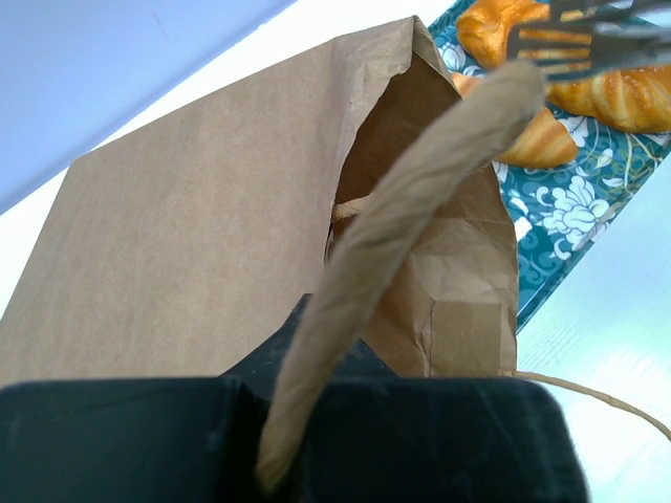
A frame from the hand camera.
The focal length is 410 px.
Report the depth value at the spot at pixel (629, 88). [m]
0.356 m from the camera.
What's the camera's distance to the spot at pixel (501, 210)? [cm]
About 22.4 cm.
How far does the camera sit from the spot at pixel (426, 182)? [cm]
6.2 cm from the camera.
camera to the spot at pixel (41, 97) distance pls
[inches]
It's about 15.9 in away.
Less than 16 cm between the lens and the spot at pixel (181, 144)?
no
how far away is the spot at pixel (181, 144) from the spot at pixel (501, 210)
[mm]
Estimated: 178 mm.
